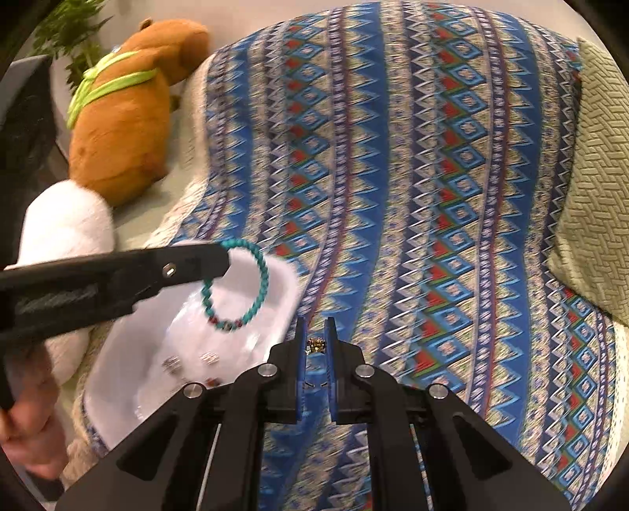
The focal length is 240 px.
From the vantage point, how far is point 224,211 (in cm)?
35.5

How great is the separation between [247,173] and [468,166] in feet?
1.024

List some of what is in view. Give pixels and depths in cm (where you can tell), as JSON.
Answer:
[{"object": "houseplant", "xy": [66, 28]}, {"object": "white tray", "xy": [130, 373], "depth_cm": 19.7}, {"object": "patterned throw", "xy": [393, 196], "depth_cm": 28.1}, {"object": "plush toy", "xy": [125, 110]}, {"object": "bead bracelet", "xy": [235, 291]}, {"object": "gold ring", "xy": [316, 345]}]

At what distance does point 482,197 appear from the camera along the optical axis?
0.233 metres

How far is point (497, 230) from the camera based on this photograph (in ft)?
0.769

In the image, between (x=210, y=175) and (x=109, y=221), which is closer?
(x=109, y=221)

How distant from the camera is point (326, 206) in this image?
0.316 meters

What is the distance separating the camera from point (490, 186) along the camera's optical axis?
22.3 centimetres

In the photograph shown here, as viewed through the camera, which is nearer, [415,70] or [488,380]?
[488,380]

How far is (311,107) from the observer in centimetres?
27.4

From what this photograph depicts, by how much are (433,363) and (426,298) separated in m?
0.071

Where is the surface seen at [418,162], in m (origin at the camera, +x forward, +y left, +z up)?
(0.253, -0.126, 0.119)

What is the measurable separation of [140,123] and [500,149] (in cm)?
48.7

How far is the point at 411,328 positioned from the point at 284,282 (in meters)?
0.134

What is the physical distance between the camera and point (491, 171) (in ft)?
0.704

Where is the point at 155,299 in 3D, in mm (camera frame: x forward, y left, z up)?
(235, 182, -44)

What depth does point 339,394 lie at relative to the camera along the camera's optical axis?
0.239ft
